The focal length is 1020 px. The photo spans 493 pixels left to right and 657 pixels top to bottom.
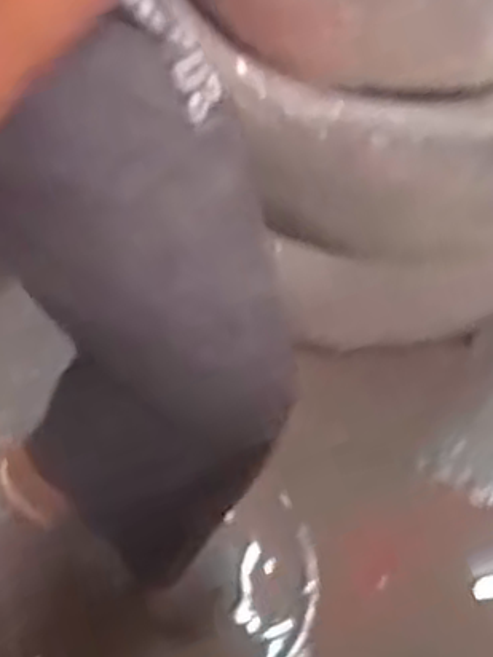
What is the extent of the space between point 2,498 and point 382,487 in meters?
0.37

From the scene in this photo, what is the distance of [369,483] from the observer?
105.0 centimetres

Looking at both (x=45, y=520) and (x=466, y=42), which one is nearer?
(x=466, y=42)

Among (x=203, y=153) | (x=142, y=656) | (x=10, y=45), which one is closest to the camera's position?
(x=10, y=45)

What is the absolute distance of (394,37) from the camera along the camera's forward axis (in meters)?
0.84

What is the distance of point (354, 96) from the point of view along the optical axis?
886 millimetres

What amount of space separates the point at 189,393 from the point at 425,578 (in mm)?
458

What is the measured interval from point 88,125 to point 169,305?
0.12 metres

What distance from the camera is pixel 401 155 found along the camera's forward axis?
912 mm

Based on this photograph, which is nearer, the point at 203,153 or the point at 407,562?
the point at 203,153

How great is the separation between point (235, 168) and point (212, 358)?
0.12 meters

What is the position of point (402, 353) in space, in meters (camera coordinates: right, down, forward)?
(0.180, 0.027, 1.180)

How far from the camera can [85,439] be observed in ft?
3.00

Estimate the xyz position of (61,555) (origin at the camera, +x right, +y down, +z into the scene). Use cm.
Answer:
(-17.4, 21.2, 100.9)

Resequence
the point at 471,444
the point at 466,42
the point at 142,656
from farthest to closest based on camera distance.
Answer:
the point at 471,444
the point at 142,656
the point at 466,42

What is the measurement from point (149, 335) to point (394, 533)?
48.5 cm

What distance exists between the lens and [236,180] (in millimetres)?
614

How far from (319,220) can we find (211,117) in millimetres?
361

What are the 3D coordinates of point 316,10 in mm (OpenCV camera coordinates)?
(59, -269, 840)

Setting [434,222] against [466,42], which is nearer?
[466,42]

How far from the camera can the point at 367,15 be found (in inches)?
32.70

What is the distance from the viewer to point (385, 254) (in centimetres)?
99.6

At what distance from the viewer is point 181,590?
0.98m
